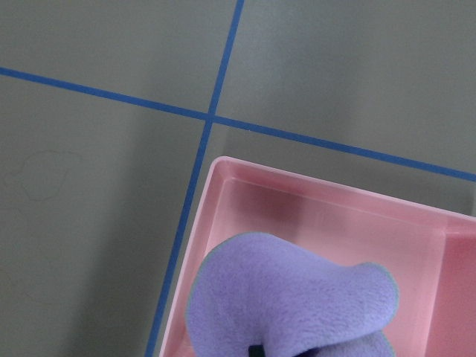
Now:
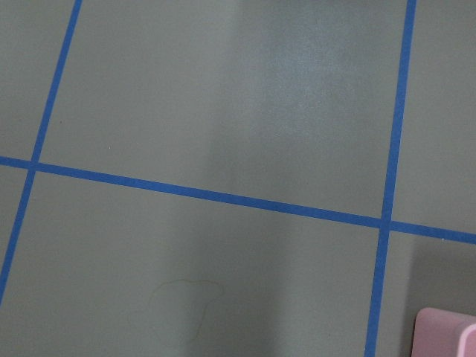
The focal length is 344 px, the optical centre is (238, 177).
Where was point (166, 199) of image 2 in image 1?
[45, 89]
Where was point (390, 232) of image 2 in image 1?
[213, 123]
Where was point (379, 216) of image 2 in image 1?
[207, 112]
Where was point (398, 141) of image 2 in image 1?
[227, 59]
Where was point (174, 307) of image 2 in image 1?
[43, 170]
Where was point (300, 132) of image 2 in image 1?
[156, 46]
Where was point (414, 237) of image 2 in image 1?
[229, 128]
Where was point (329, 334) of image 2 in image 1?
[159, 193]
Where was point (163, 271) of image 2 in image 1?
[37, 143]
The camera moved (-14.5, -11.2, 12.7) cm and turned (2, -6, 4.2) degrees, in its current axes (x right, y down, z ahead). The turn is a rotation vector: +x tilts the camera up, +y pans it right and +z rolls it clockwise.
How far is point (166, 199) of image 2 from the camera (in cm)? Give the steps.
In image 1: (45, 89)
Lens distortion: small
Corrected for the turn = (45, 89) rotated by (-2, 6, -4.2) degrees = (86, 118)
Parallax in y = 118 − 199 = -81 px
Pixels from centre = 118 − 177 = -59 px
Depth = (focal length × move down − pixels from centre × move ahead) / parallax = (344 × (-11.2) − (-59) × 12.7) / (-81) = (-3852.8 − (-749.3)) / (-81) = -3103.5 / (-81) = 38.3 cm
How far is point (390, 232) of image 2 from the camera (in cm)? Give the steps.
In image 1: (213, 123)
Lens distortion: small
Corrected for the turn = (213, 123) rotated by (-2, 6, -4.2) degrees = (246, 136)
Parallax in x = 246 − 390 = -144 px
Pixels from centre = 246 − 238 = 8 px
Depth = (focal length × move right − pixels from centre × move ahead) / parallax = (344 × (-14.5) − 8 × 12.7) / (-144) = (-4988 − 101.6) / (-144) = -5089.6 / (-144) = 35.3 cm
